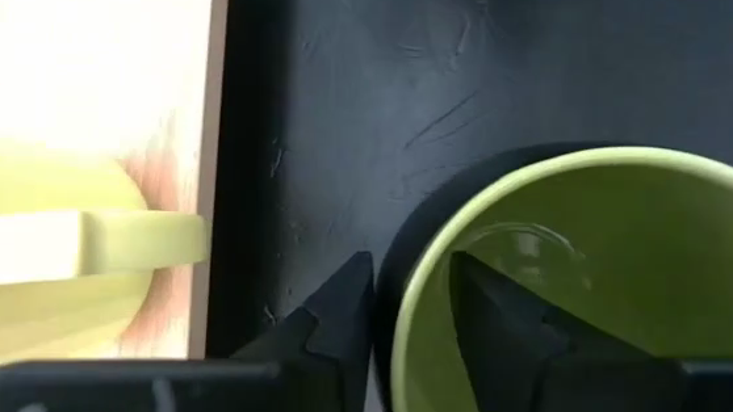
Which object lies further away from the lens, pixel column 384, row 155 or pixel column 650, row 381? pixel column 384, row 155
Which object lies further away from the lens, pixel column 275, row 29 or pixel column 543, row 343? pixel column 275, row 29
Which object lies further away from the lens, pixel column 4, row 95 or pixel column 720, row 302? pixel column 4, row 95
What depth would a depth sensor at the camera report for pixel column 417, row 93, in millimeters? 191
